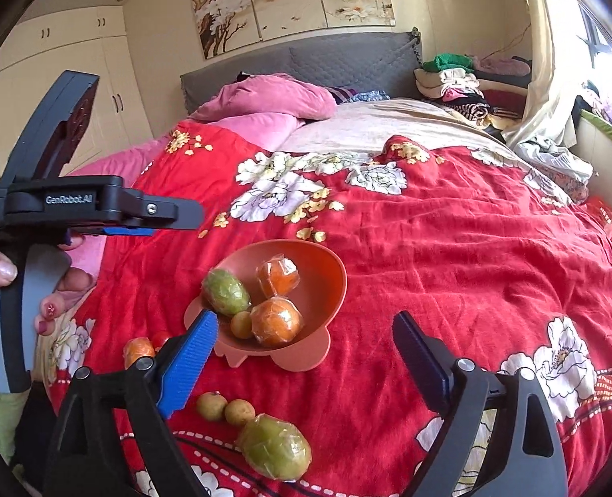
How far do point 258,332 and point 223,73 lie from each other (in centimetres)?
227.0

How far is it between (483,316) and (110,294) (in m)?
0.451

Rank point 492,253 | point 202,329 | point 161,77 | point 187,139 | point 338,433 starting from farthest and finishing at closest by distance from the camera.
point 161,77 → point 187,139 → point 492,253 → point 338,433 → point 202,329

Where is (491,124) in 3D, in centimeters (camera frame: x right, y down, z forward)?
(114.2, -76.1, 103.8)

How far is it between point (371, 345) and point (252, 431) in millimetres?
106

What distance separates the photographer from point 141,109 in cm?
196.0

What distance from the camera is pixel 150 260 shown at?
0.332 m

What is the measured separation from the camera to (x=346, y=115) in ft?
3.400

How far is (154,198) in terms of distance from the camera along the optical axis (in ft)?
0.351

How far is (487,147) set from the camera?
0.525 metres

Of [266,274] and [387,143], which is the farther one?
[387,143]

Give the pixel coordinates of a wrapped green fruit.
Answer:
(274, 446)

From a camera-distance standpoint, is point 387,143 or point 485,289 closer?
point 485,289

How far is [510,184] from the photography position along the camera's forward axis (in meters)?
0.307

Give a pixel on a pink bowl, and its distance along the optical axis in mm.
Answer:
(327, 272), 229 mm

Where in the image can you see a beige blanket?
(379, 121)

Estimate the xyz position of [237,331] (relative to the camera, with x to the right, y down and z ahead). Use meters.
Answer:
(-0.061, 0.074, 0.204)

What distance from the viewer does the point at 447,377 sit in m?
0.063

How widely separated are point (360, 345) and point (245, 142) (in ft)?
1.727

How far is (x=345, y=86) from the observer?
5.239 feet
